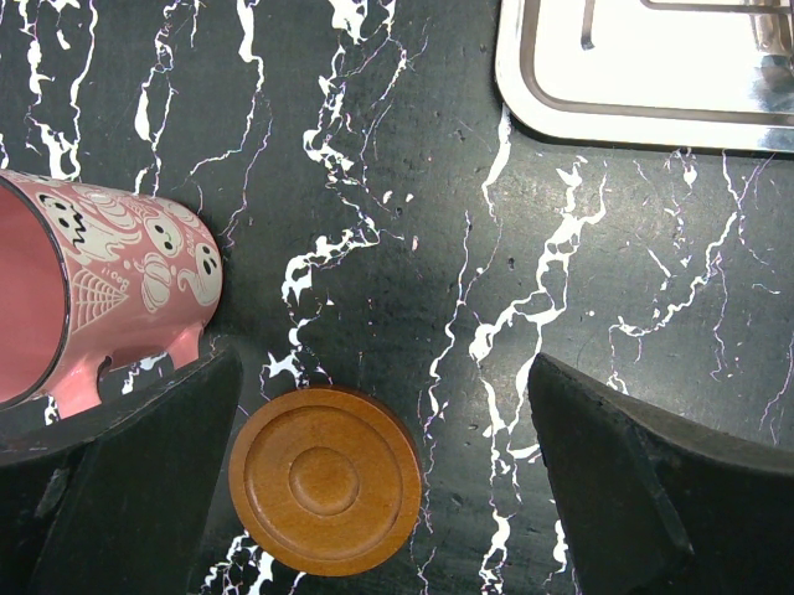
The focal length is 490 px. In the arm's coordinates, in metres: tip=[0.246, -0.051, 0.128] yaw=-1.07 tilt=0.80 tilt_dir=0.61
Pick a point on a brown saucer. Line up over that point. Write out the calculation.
Brown saucer: at (326, 482)
Spot straight below the gripper: (410, 318)
Error right in the image ~ -0.046 m
Error up in the image ~ -0.093 m
Image right, in the arm's axes = (cos(yaw), sin(yaw)) = (cos(-1.07), sin(-1.07)) = (0.480, -0.877)
Image up, in the arm's axes = (-sin(yaw), cos(yaw)) = (0.877, 0.480)
Move = error right * image right + error up * image up = -0.046 * (0.480, -0.877) + (-0.093) * (0.877, 0.480) = (-0.104, -0.004) m
Goal = tip + move = (0.246, -0.051) + (-0.104, -0.004) = (0.142, -0.055) m
Distance to move = sqrt((-0.104)**2 + (-0.004)**2) = 0.104 m
Lined up before the move (within 0.02 m)? 0.104 >= 0.02, so no
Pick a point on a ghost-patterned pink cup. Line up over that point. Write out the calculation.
Ghost-patterned pink cup: at (112, 275)
Spot straight below the gripper: (410, 318)
Error right in the image ~ -0.102 m
Error up in the image ~ 0.026 m
Image right, in the arm's axes = (cos(yaw), sin(yaw)) = (cos(-1.07), sin(-1.07)) = (0.480, -0.877)
Image up, in the arm's axes = (-sin(yaw), cos(yaw)) = (0.877, 0.480)
Move = error right * image right + error up * image up = -0.102 * (0.480, -0.877) + 0.026 * (0.877, 0.480) = (-0.026, 0.102) m
Goal = tip + move = (0.246, -0.051) + (-0.026, 0.102) = (0.220, 0.051) m
Distance to move = sqrt((-0.026)**2 + 0.102**2) = 0.105 m
Lined up before the move (within 0.02 m)? 0.105 >= 0.02, so no
